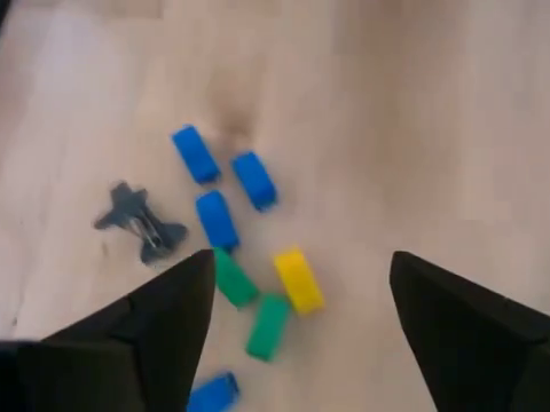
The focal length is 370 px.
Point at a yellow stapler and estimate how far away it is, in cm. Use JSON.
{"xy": [299, 282], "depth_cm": 22.0}
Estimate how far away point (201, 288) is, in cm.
9.0
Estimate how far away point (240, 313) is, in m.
0.238
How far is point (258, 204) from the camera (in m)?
0.240
